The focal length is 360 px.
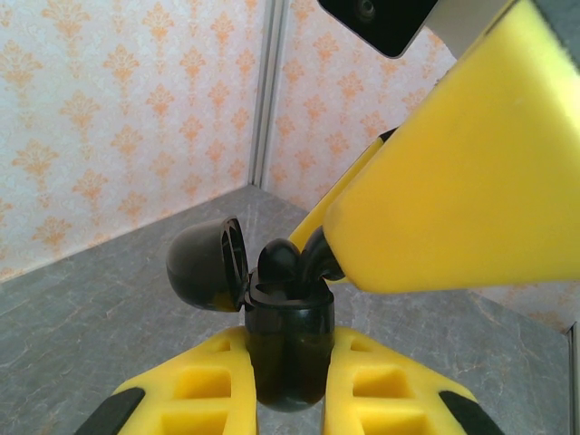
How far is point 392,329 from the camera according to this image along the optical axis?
1.772ft

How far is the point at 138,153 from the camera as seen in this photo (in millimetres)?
639

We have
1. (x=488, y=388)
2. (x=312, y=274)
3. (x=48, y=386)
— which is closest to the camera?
(x=312, y=274)

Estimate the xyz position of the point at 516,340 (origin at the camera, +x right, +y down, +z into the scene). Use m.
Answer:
(0.364, 0.193, 0.557)

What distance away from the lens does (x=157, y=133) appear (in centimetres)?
65.5

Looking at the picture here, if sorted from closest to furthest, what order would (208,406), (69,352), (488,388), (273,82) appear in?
(208,406) < (69,352) < (488,388) < (273,82)

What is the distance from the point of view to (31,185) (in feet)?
1.687

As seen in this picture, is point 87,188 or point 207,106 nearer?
point 87,188

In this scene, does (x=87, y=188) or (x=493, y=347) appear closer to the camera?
(x=493, y=347)

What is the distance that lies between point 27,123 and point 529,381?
0.779 metres

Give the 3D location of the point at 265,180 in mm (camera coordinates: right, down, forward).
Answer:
(-51, -98, 931)

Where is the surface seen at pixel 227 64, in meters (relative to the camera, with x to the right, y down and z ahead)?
(-0.119, -0.312, 0.721)

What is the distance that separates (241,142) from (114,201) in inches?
13.08

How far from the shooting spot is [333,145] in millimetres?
789

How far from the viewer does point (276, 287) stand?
85 millimetres

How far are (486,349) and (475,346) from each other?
0.017 metres

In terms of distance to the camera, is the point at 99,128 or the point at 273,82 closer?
the point at 99,128

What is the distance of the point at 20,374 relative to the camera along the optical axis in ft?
1.301

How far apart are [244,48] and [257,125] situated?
177mm

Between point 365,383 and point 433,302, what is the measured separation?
0.598 m

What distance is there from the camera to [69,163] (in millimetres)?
547

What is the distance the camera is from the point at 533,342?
1.840ft

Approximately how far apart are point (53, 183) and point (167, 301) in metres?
0.252
